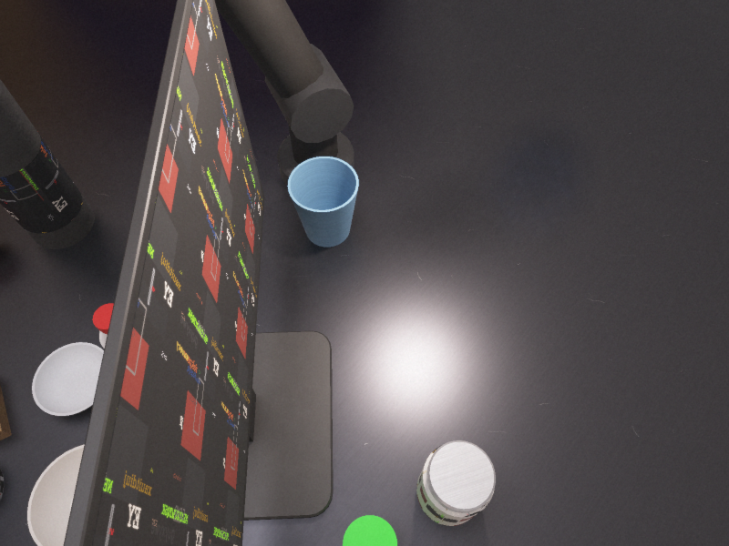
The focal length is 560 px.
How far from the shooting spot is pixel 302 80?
2.191ft

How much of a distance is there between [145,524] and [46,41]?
1015 millimetres

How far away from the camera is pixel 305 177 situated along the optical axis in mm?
752

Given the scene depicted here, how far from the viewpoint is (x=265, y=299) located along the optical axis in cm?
74.7

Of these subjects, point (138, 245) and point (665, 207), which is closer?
point (138, 245)

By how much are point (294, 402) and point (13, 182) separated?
42.5 centimetres

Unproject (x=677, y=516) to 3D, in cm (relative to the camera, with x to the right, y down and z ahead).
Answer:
(34.2, 26.7, 61.3)

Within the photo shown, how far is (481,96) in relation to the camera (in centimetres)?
93.8

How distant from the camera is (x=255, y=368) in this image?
68.9 cm

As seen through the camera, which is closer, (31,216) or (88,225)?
(31,216)

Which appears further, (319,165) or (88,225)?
(88,225)

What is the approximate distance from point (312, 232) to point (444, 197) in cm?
21.1

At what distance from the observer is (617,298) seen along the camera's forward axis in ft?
2.450

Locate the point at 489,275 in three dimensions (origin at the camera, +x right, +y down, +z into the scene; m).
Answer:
(0.171, 0.003, 0.765)

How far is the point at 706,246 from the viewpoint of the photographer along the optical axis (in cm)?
78.8

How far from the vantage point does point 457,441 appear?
1.807 ft

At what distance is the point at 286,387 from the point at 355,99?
1.658 ft
